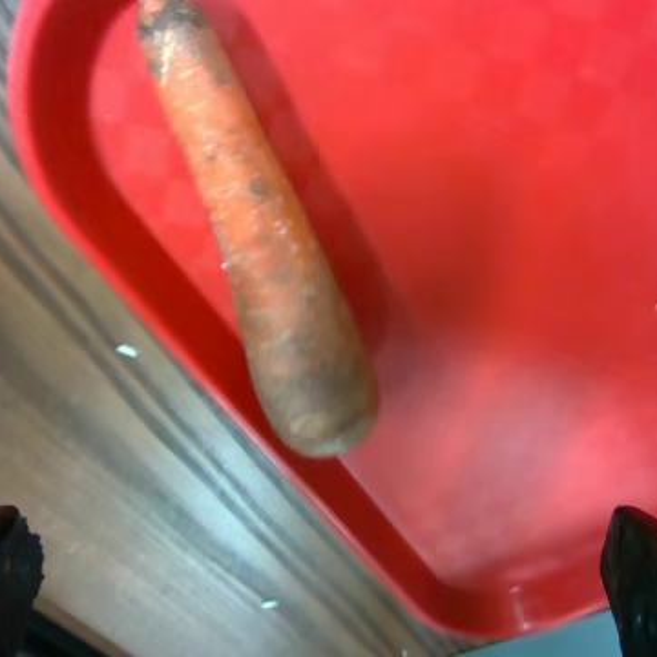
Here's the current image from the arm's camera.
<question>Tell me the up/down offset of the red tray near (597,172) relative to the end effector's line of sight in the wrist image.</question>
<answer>1.5 inches up.</answer>
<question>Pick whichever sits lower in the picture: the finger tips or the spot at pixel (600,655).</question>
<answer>The spot at pixel (600,655).</answer>
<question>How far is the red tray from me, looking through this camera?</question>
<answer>6.8 inches.</answer>
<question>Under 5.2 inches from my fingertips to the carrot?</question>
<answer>Yes.</answer>
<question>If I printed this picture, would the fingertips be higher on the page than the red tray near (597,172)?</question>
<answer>No.</answer>
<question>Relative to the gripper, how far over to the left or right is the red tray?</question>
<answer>3.2 inches right.</answer>
